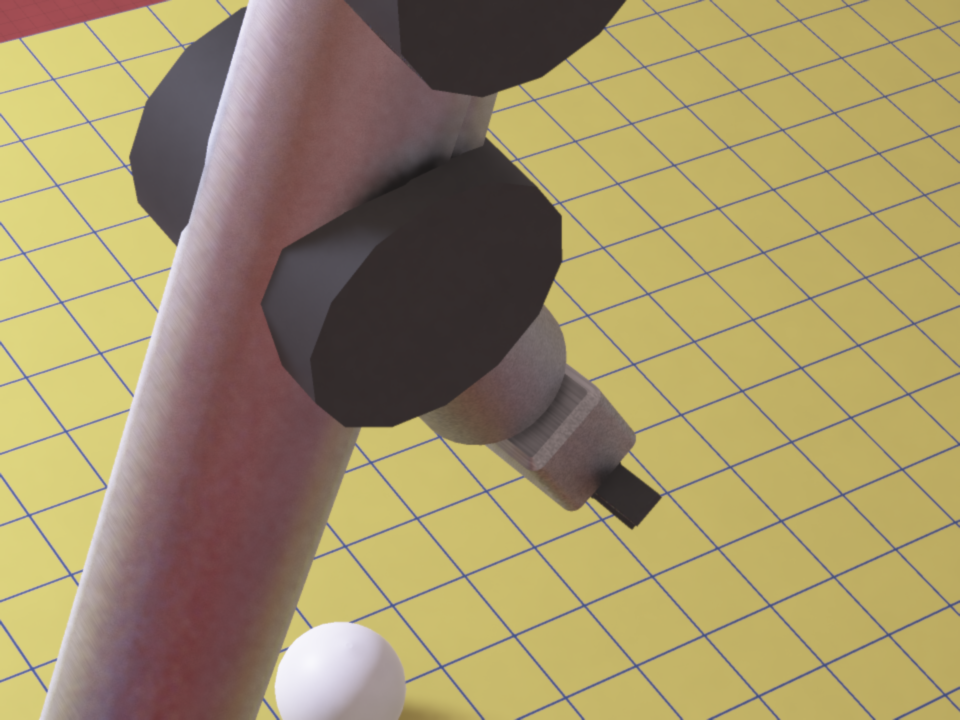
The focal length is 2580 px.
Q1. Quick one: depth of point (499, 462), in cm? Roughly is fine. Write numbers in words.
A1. One hundred sixty-two centimetres.

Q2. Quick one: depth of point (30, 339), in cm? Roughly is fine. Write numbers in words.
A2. One hundred sixty-three centimetres.

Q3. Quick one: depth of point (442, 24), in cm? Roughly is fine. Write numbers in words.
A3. Seventy-seven centimetres.

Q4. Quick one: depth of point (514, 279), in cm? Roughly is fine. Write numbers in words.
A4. Eighty-nine centimetres.

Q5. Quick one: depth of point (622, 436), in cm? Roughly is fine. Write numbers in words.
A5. One hundred four centimetres.

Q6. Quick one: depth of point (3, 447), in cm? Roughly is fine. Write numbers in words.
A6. One hundred fifty-six centimetres.

